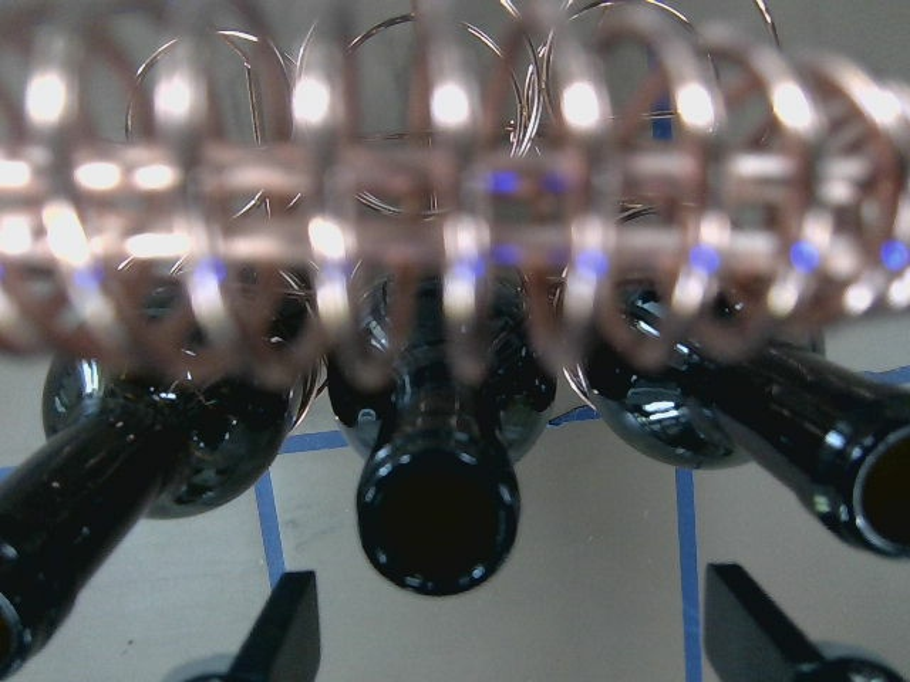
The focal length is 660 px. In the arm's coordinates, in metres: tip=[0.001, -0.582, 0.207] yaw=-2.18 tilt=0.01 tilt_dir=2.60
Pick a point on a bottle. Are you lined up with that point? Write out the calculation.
Bottle: at (441, 439)
Spot straight below the gripper: (480, 409)
Gap right in the picture ≈ -0.014 m
Gap up in the picture ≈ 0.048 m, ignoring height (the point only appears below the landing spot because of the viewpoint)
Picture right, in the arm's axes = (cos(yaw), sin(yaw)) = (cos(-2.18), sin(-2.18)) = (-0.572, -0.820)
Picture up, in the arm's axes = (-sin(yaw), cos(yaw)) = (0.820, -0.572)
Move = gap right × picture right + gap up × picture up = -0.014 × (-0.572, -0.820) + 0.048 × (0.820, -0.572) = (0.047, -0.016) m
New position = tip + move = (0.001, -0.582) + (0.047, -0.016) = (0.048, -0.598) m
Distance to move = √(0.047² + (-0.016)²) = 0.050 m
Lined up (within 0.02 m)? 0.050 ≥ 0.02, so no
